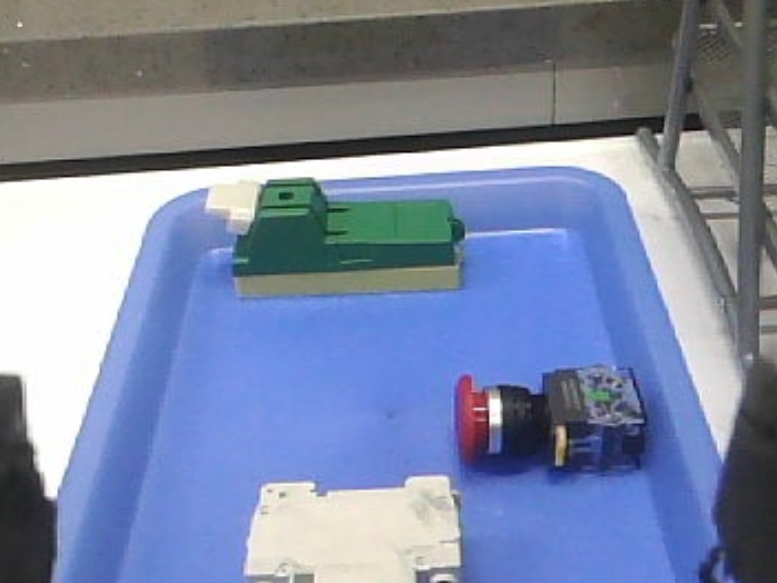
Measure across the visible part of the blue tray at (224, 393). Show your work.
True size: about 25.6 cm
Edges: (69, 465), (708, 434)
Size in the image = sqrt((708 - 69)^2 + (465 - 434)^2) = 640 px
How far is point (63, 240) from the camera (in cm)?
63.4
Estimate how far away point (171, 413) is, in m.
0.51
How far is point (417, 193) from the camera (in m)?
0.60
